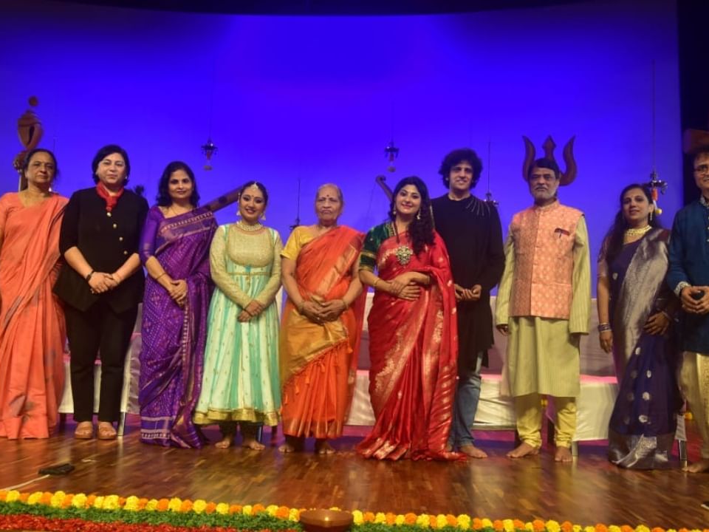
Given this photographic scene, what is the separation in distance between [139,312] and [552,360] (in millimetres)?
2982

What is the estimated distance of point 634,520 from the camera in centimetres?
237

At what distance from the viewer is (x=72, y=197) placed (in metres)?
3.90

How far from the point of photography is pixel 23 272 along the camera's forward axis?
151 inches

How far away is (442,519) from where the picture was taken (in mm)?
2172

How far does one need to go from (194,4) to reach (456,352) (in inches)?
208

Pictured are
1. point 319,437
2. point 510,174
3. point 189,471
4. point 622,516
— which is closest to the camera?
point 622,516

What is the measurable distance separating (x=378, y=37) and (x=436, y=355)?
15.8 ft

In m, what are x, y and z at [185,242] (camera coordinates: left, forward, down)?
(0.91, 3.76, -0.12)

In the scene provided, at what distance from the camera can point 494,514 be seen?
236 centimetres

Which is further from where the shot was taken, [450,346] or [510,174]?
[510,174]

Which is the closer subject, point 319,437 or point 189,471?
point 189,471

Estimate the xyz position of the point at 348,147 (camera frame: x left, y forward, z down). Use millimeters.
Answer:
(59, 7290, -1222)

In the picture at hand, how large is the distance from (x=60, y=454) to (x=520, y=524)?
2.15 metres

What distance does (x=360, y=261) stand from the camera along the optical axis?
12.2 feet

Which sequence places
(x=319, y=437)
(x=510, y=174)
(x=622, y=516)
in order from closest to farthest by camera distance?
(x=622, y=516), (x=319, y=437), (x=510, y=174)

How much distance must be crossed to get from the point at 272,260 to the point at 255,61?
4.33 metres

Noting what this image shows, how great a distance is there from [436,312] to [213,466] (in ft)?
4.30

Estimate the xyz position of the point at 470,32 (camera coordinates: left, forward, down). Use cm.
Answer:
(-119, 731, -240)

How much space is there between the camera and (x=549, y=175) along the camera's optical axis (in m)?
3.82

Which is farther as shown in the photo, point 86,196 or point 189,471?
point 86,196

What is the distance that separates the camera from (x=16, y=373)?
12.3 feet

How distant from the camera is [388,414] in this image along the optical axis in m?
3.51
